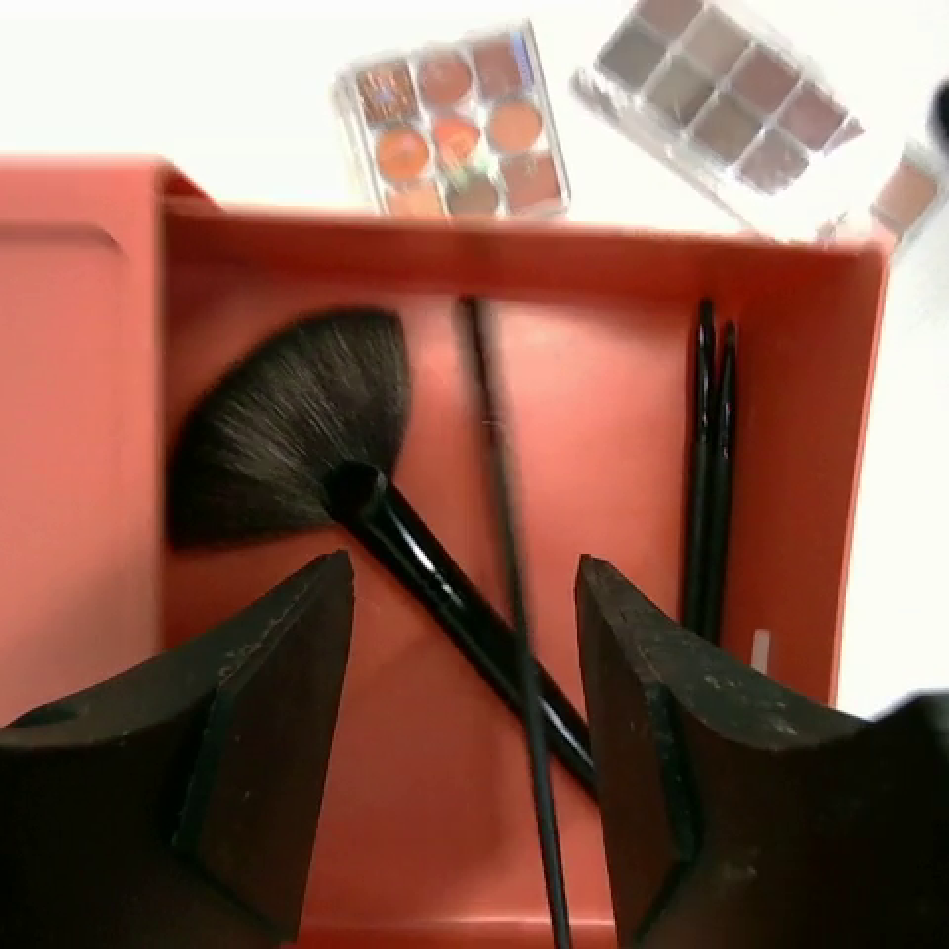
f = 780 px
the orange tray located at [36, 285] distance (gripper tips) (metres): 0.092
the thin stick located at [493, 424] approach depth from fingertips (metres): 0.057
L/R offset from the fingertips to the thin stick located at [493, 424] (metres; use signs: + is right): +0.006
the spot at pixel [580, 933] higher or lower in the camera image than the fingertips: lower
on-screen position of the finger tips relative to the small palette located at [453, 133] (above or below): below
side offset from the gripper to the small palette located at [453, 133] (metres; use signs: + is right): -0.007
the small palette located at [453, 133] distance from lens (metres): 0.272
